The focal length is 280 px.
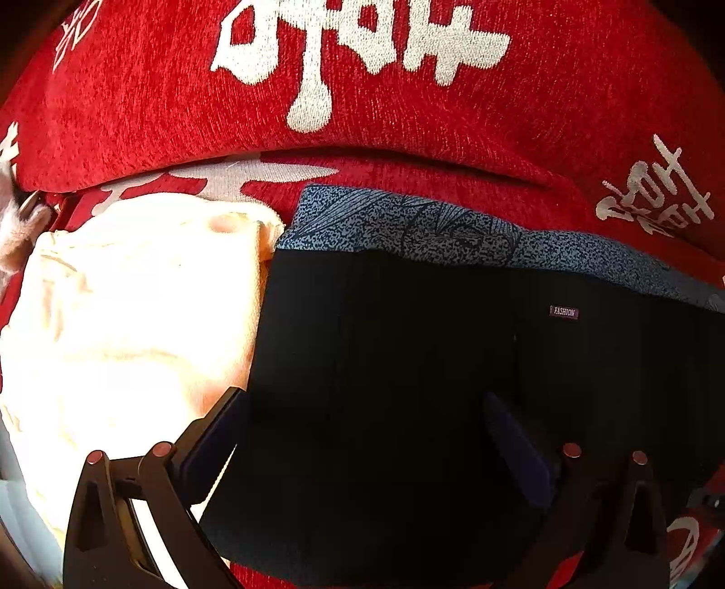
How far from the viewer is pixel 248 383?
0.122 meters

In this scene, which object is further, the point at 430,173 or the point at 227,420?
the point at 430,173

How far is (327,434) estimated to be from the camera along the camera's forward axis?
0.113m

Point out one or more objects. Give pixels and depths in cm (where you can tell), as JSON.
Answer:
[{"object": "black pants", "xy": [408, 371], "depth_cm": 12.3}, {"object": "blue speckled waistband", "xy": [434, 231], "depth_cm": 14.8}, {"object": "cream garment", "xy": [127, 326]}]

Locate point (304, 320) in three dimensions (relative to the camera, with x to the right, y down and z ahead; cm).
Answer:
(-2.9, 0.7, 13.3)

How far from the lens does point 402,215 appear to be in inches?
5.89

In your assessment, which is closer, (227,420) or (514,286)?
(227,420)

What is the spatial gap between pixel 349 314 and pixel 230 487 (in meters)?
0.106

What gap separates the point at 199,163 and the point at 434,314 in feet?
0.788

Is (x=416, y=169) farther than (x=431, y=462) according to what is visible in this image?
Yes

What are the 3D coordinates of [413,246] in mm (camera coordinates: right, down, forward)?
(27, -32, 147)

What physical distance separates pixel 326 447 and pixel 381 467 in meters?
0.026

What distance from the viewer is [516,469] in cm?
7.4

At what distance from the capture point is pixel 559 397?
0.360ft

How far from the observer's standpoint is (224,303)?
0.134 m

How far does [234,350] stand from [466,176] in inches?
7.55

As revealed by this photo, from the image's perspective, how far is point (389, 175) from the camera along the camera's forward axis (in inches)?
7.16

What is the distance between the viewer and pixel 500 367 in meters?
0.121
